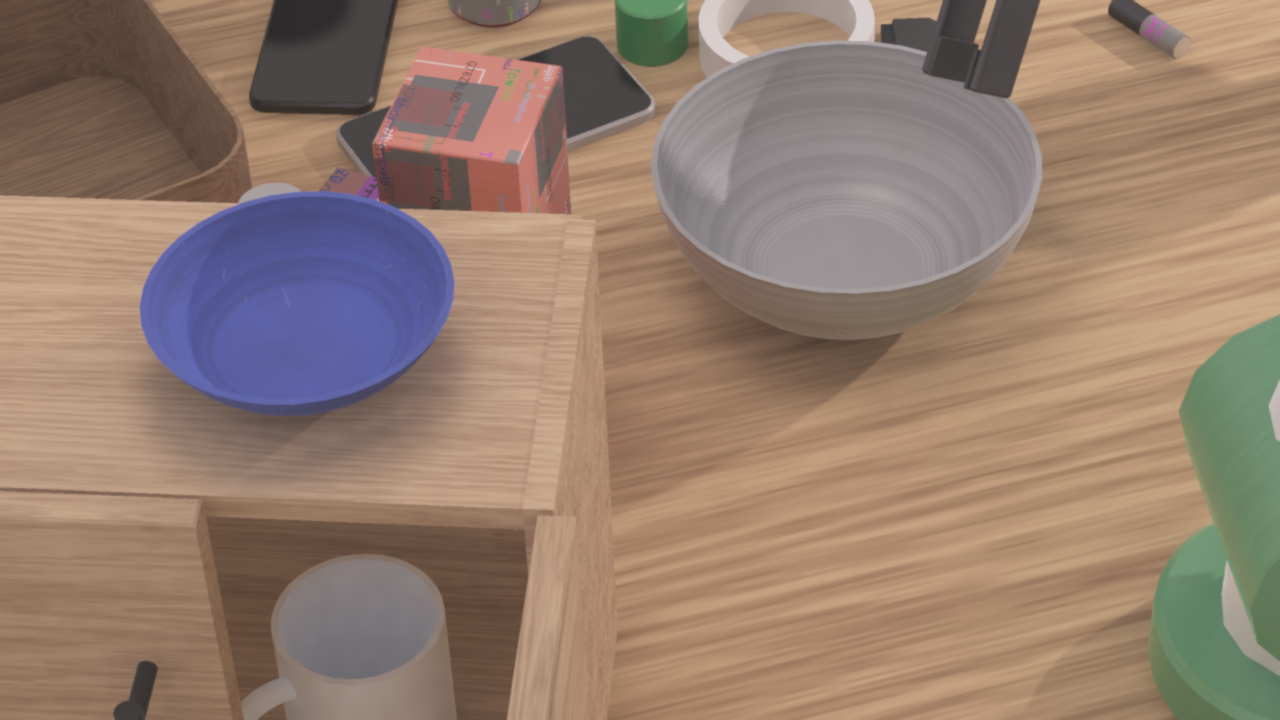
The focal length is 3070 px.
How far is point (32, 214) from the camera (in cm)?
123.7
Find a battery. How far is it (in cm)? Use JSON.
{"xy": [1150, 27], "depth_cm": 167.6}
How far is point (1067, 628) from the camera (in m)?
1.38
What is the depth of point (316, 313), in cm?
118.3
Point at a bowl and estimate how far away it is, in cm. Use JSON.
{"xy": [844, 187], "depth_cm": 159.2}
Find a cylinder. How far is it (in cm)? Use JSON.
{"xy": [651, 31], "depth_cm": 166.6}
